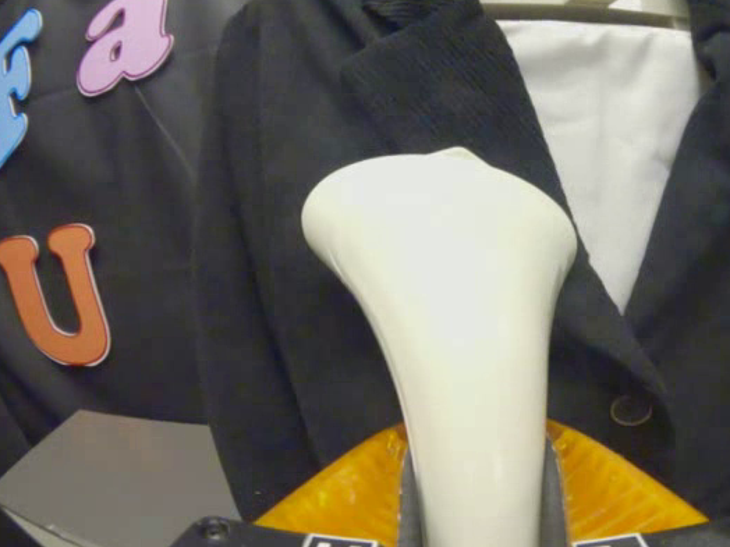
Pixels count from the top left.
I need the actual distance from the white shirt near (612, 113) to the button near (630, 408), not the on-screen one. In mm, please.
approximately 166mm
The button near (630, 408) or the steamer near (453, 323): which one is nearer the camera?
the steamer
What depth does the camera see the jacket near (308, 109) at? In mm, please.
approximately 188mm
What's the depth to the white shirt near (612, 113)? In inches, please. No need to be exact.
approximately 7in
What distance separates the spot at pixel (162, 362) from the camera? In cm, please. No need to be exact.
approximately 74cm
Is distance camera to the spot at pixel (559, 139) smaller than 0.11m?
no
